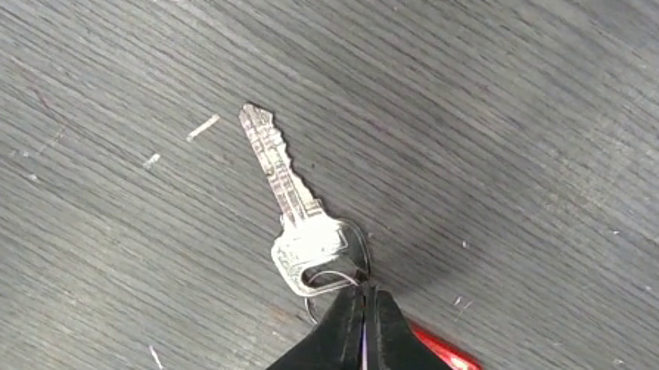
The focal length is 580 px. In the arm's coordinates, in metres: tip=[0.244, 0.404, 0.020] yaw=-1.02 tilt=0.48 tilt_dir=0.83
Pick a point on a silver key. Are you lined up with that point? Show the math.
Silver key: at (295, 204)
Going straight down, the gripper lands at: (367, 290)
Offset right in the picture ≈ -0.017 m
Offset up in the picture ≈ 0.024 m
Picture right, in the arm's axes = (cos(yaw), sin(yaw)) = (cos(-1.02), sin(-1.02)) = (0.523, -0.852)
Picture up, in the arm's axes = (-sin(yaw), cos(yaw)) = (0.852, 0.523)
Move = offset right × picture right + offset up × picture up = -0.017 × (0.523, -0.852) + 0.024 × (0.852, 0.523) = (0.012, 0.027) m
New position = tip + move = (0.244, 0.404) + (0.012, 0.027) = (0.256, 0.431) m
Length of the move = √(0.012² + 0.027²) = 0.030 m
Lined up (within 0.02 m)? 0.030 ≥ 0.02, so no
